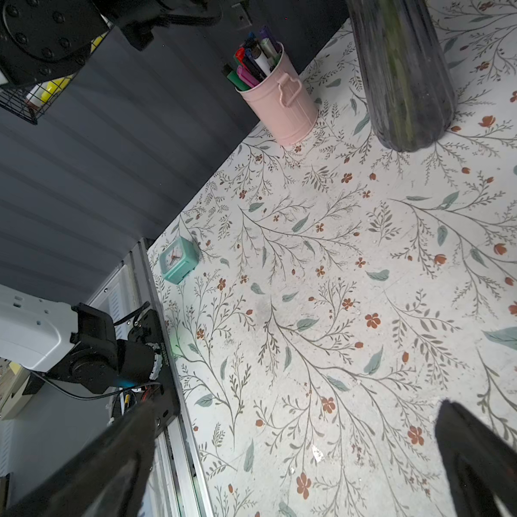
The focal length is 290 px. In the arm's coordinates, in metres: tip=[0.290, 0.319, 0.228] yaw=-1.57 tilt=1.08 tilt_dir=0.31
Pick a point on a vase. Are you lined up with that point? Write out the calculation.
Vase: pixel (412, 101)
Where the gripper would land if lowered vertically: (421, 431)
Error right in the picture ≈ 0.061 m, ignoring height (the point only appears left of the landing spot because of the viewpoint)
Error up in the picture ≈ 0.295 m
Picture right, in the arm's axes = (cos(yaw), sin(yaw)) = (cos(-1.57), sin(-1.57)) = (0.001, -1.000)
Picture up, in the arm's axes = (-sin(yaw), cos(yaw)) = (1.000, 0.001)
Move = error right * picture right + error up * picture up = 0.061 * (0.001, -1.000) + 0.295 * (1.000, 0.001) = (0.295, -0.061) m
Goal = tip + move = (0.290, 0.319) + (0.295, -0.061) = (0.585, 0.258) m
Distance to move = sqrt(0.295^2 + (-0.061)^2) = 0.301 m
Lined up (within 0.02 m)? 0.301 >= 0.02, so no
